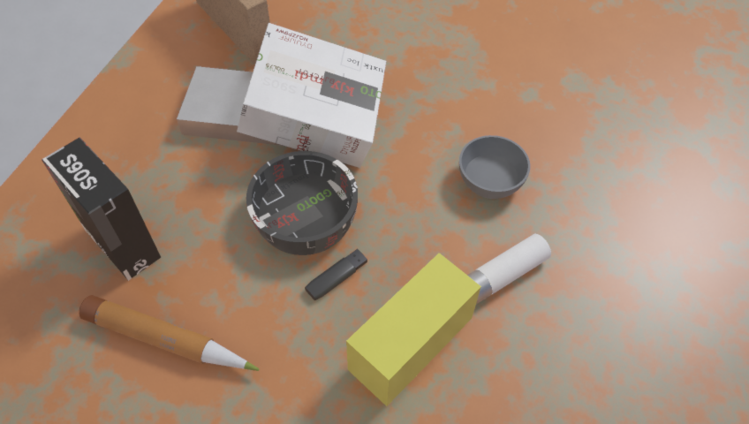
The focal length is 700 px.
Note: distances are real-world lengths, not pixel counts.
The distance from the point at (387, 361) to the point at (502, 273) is 4.6 inches.
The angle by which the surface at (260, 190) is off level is 80°.
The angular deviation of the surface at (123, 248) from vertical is 0°.
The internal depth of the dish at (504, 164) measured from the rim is 0.7 inches.
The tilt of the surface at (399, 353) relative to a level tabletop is 0°.
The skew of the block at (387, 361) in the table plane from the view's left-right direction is 46°.
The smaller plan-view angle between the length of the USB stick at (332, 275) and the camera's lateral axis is 41°.
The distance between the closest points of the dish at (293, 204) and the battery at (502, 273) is 3.5 inches.
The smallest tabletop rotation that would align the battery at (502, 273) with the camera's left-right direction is 34°.
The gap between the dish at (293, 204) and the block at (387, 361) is 2.8 inches.
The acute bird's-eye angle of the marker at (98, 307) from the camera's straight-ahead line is 71°.
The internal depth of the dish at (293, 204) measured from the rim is 0.8 inches.
